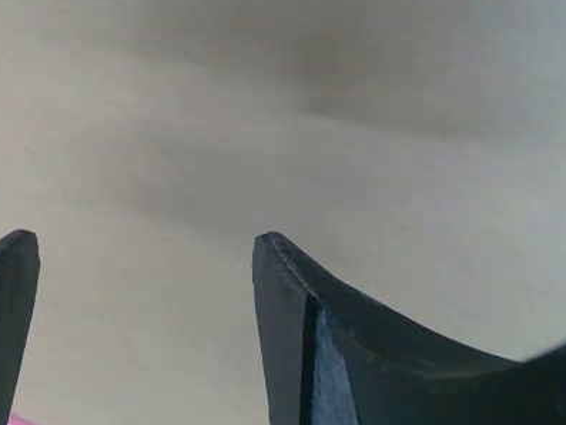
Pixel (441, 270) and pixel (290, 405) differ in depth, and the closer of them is pixel (290, 405).
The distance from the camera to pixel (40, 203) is 236 millimeters.
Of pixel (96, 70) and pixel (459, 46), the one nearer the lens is pixel (459, 46).
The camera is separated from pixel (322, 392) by 86 millimeters.
